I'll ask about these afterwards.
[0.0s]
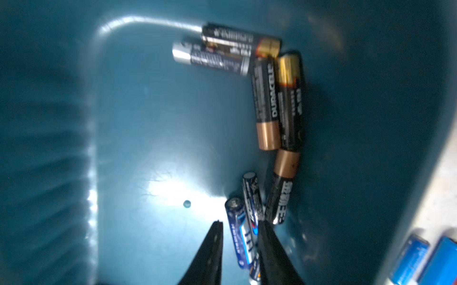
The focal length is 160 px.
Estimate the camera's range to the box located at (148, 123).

10.2 cm.

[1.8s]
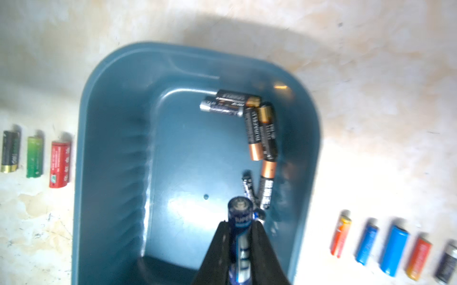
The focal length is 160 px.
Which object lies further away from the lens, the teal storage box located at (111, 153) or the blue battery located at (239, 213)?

The teal storage box.

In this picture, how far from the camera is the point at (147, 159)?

17.2 cm.

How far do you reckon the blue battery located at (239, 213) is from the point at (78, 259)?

13.6 cm.

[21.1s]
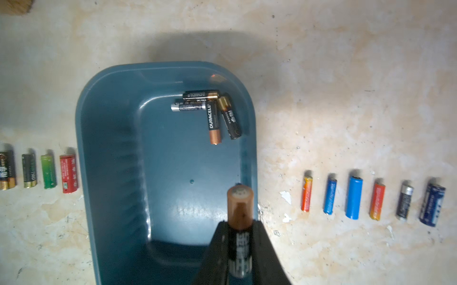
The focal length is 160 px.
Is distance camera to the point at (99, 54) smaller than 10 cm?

No.

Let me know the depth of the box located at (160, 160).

21.1 cm.

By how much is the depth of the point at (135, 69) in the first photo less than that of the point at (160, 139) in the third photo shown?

11.4 cm.

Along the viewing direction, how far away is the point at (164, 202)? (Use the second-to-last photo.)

18.0 cm.

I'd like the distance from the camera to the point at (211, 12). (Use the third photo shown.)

19.3 cm.

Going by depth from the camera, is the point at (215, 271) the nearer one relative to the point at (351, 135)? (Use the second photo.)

Yes.

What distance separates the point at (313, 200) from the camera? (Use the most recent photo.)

21.1 cm.

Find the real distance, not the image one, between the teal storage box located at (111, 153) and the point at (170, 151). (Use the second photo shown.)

5.3 cm.

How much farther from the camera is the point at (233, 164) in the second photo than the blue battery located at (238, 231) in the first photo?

6.8 cm.

